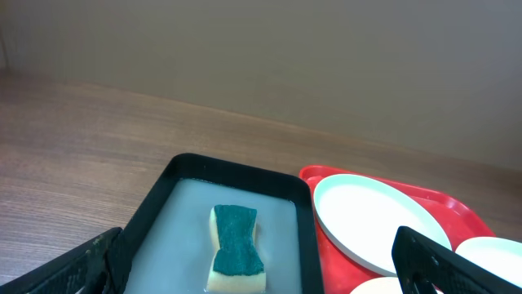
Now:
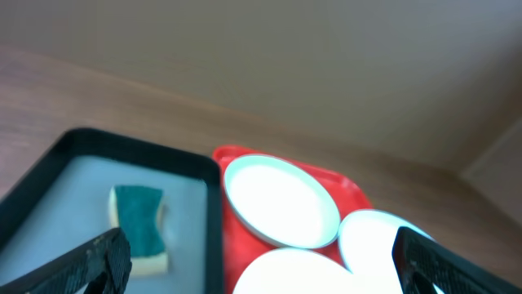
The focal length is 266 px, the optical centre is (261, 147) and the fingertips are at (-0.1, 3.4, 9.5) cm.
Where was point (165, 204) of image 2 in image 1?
[258, 224]
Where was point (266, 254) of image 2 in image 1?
[368, 282]
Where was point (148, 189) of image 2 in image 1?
[243, 208]
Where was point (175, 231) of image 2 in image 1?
[270, 251]
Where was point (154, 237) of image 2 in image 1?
[252, 256]
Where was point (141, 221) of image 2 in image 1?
[239, 240]
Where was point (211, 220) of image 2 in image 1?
[303, 241]
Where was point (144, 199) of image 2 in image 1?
[241, 218]
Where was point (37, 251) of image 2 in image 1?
[154, 268]
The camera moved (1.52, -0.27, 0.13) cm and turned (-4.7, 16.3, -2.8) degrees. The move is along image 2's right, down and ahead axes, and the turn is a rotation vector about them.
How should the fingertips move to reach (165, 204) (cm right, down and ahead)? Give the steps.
In image 1: (258, 224)
Lens distortion: small, but the parallax is too slight for a reliable depth
Depth ≈ 31.6 cm
Right of the camera = (x - centre x) * depth / focal length = (165 - 261) * 31.6 / 266 = -11.4 cm
Down from the camera = (y - centre y) * depth / focal length = (204 - 147) * 31.6 / 266 = 6.8 cm
From the fingertips = (right, down, depth) - fingertips = (-11.4, 6.8, 31.6) - (-0.1, 3.4, 9.5) = (-11.3, 3.4, 22.1) cm
Between the fingers? no
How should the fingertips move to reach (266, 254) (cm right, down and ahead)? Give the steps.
In image 1: (368, 282)
Lens distortion: small, but the parallax is too slight for a reliable depth
Depth ≈ 30.2 cm
Right of the camera = (x - centre x) * depth / focal length = (266 - 261) * 30.2 / 266 = 0.6 cm
Down from the camera = (y - centre y) * depth / focal length = (254 - 147) * 30.2 / 266 = 12.1 cm
From the fingertips = (right, down, depth) - fingertips = (0.6, 12.1, 30.2) - (-0.1, 3.4, 9.5) = (0.7, 8.7, 20.7) cm
Between the fingers? no
